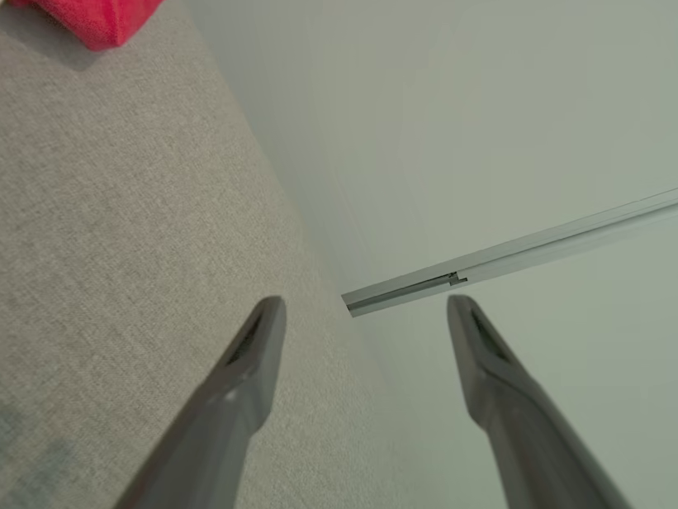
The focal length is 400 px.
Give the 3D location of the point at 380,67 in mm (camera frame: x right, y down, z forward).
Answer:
(63, -281, 618)

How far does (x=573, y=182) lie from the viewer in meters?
0.66

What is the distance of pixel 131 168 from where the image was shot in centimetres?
22.2

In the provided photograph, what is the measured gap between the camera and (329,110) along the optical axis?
25.87 inches

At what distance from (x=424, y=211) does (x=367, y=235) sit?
0.11 meters

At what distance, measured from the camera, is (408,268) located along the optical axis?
0.78 metres

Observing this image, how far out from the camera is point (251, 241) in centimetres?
30.8

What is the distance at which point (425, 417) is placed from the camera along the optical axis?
0.94m

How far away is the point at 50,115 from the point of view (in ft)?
0.61

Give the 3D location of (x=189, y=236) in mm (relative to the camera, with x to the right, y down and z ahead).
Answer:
(-86, -10, 244)

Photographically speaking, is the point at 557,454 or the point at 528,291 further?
the point at 528,291

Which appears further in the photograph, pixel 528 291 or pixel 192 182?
pixel 528 291

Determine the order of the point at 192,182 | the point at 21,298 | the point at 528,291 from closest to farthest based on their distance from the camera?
the point at 21,298 → the point at 192,182 → the point at 528,291

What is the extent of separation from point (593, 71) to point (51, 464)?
2.401 feet

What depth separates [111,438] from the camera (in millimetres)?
159

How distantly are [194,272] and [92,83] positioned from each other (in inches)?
4.27

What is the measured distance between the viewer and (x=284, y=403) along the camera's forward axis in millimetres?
269

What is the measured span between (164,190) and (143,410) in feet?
0.40

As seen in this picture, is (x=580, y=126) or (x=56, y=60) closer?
(x=56, y=60)

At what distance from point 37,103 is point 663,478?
4.456ft

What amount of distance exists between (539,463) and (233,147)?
1.094ft

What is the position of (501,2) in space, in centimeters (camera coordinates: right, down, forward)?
(22.6, -35.2, 55.5)

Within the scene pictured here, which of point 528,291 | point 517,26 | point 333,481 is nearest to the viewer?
point 333,481
